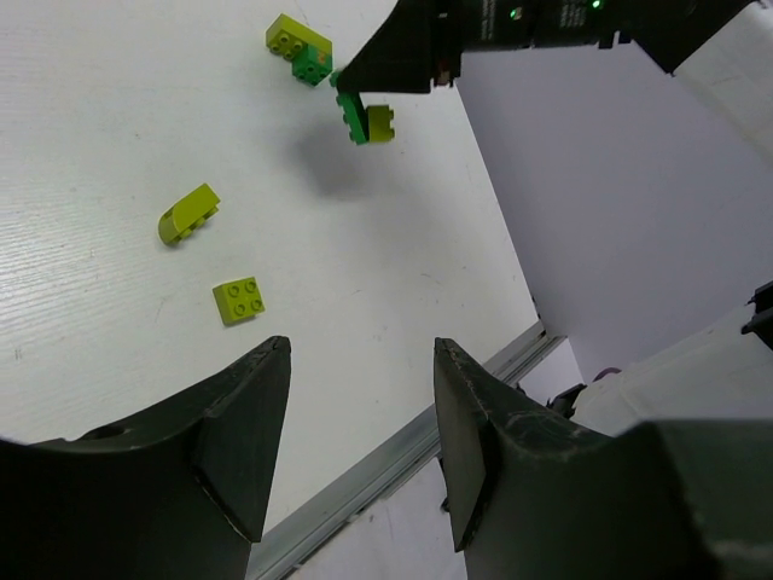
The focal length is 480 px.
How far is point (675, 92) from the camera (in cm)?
61.3
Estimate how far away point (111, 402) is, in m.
0.332
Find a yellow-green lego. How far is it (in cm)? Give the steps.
Location: (189, 214)
Edges: (161, 238), (213, 192)
Apparent size = √((213 - 161)² + (238 - 192)²) = 69 px
Physical size ≈ 5.4 cm
Distance from the camera = focal length · physical size / apparent size = 480 · 5.4 / 69 = 37.6 cm
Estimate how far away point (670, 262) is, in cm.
67.4
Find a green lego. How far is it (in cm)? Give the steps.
Location: (237, 299)
Edges: (219, 307), (259, 293)
Apparent size = √((259 - 219)² + (307 - 293)²) = 42 px
Physical size ≈ 3.5 cm
Distance from the camera = focal length · physical size / apparent size = 480 · 3.5 / 42 = 40.0 cm
